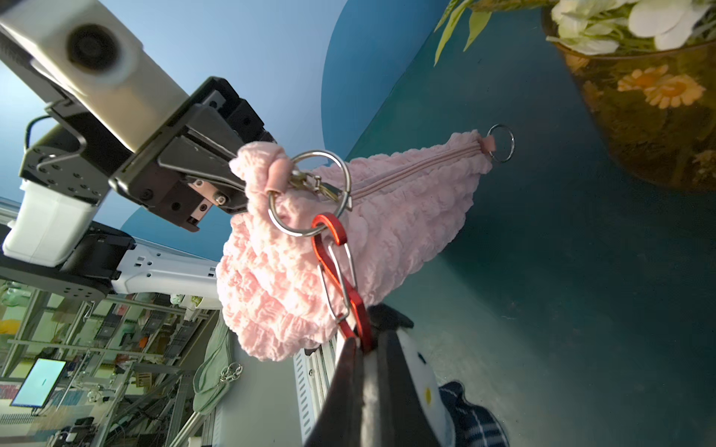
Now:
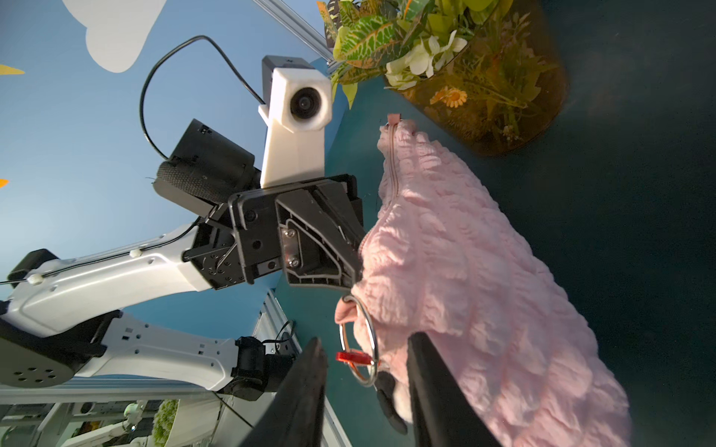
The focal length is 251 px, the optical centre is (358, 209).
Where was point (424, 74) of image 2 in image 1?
[652, 38]
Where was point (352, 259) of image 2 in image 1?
moved
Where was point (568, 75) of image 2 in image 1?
out of view
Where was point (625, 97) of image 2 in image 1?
out of view
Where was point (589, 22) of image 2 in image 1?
out of view
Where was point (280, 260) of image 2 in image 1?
moved
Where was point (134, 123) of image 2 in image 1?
out of view
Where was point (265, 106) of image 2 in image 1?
moved
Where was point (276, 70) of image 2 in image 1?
moved
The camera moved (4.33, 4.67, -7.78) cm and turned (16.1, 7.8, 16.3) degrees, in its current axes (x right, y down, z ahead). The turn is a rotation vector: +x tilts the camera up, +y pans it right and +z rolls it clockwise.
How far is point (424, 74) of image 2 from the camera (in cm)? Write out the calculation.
In image 1: (652, 38)
Lens distortion: small, but non-square pixels can throw off triangulation
Depth by eye ~ 24.9 cm
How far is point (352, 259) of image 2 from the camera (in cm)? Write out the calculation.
In image 1: it moved, so can't triangulate
Depth by eye ~ 14.3 cm
